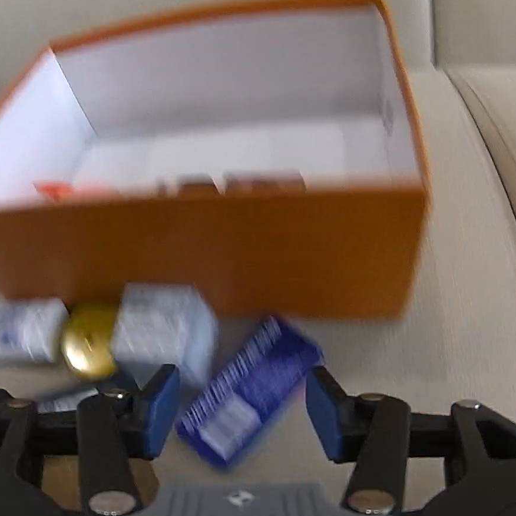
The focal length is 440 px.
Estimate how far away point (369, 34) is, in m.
0.314
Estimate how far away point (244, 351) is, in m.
0.262
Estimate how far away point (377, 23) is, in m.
0.299
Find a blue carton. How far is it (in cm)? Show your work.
Location: (251, 394)
Endpoints: (198, 453), (299, 332)
Apparent span = √((299 − 198)² + (453 − 332)²) = 158 px
Real span ≈ 9.5 cm
Depth = focal length × real span ÷ apparent span = 440 × 9.5 ÷ 158 = 26.5 cm
